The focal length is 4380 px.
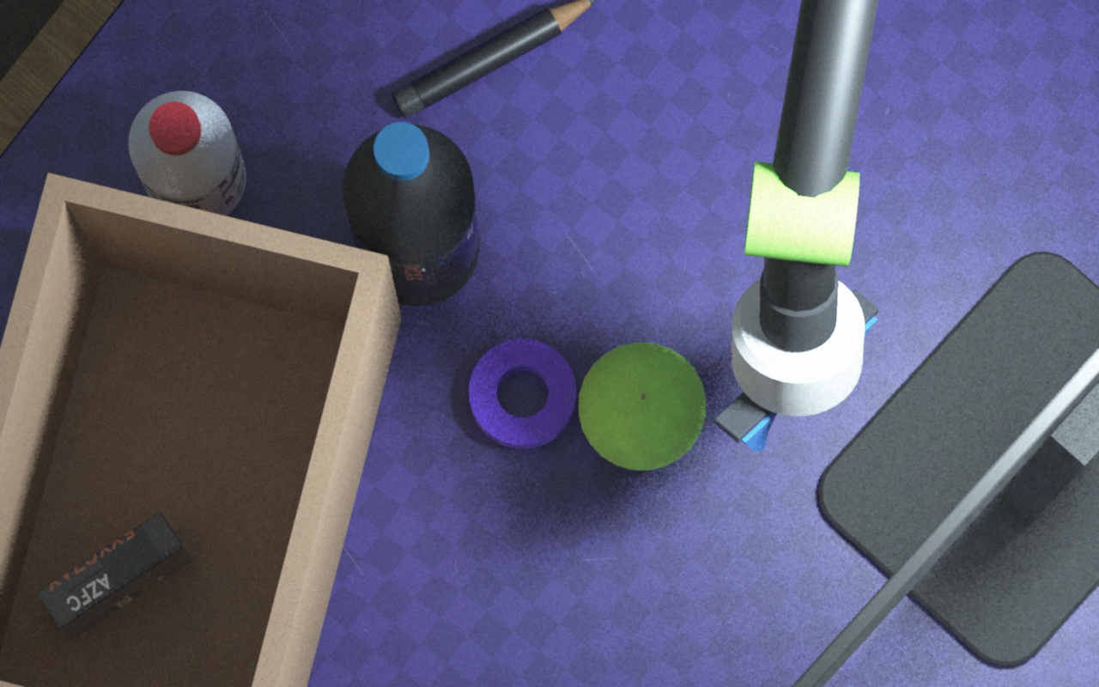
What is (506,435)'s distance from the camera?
2680 millimetres

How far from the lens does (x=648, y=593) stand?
105.65 inches

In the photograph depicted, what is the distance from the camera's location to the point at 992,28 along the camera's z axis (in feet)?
8.983

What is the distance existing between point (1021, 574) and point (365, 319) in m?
0.461

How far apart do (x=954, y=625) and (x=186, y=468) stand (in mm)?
480

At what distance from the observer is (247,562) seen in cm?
268.4

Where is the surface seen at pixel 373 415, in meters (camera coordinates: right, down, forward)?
(-0.107, 0.044, 2.679)

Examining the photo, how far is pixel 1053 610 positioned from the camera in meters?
2.671

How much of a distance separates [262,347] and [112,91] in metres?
0.188

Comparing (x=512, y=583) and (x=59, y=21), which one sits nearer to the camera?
(x=512, y=583)

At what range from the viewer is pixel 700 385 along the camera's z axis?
265.4cm

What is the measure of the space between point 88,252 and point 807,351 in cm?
46.5

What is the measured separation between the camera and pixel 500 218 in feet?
8.925

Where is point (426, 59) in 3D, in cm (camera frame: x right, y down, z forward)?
(-7.7, -17.7, 273.6)

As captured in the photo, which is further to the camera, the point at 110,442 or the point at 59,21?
the point at 59,21

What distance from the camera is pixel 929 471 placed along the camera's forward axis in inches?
105.70
